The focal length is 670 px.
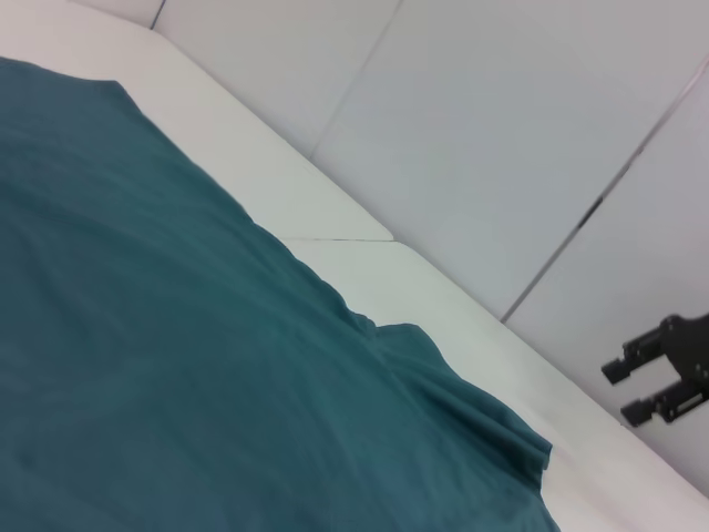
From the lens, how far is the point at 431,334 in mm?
709

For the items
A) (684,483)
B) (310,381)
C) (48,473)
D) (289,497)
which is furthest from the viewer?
(684,483)

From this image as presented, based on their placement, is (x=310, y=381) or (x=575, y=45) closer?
(x=310, y=381)

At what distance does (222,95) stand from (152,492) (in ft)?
2.699

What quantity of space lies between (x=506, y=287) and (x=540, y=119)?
0.712ft

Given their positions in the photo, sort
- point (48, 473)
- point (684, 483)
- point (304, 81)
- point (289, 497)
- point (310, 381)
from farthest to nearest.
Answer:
point (304, 81), point (684, 483), point (310, 381), point (289, 497), point (48, 473)

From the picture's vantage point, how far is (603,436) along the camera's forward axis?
29.33 inches

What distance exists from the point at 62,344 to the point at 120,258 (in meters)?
0.119

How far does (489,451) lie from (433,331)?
0.613 ft

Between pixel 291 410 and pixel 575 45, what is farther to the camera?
pixel 575 45

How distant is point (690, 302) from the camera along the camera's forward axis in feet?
2.543

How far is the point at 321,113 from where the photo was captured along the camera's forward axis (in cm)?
101.4

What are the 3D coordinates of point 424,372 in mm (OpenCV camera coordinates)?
(67, 89, 581)

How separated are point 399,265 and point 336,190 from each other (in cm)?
18.5

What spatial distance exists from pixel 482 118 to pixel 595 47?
155 millimetres

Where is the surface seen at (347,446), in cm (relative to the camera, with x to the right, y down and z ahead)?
(0.0, 11.7, 44.5)

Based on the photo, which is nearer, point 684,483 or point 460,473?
point 460,473

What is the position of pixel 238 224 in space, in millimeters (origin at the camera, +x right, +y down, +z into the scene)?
(-105, -44, 653)

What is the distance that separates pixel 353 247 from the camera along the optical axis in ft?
2.634

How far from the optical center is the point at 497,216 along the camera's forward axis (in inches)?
34.77

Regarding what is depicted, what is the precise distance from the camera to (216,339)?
462 millimetres

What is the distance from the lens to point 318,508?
0.379 metres

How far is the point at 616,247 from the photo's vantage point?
0.810 m
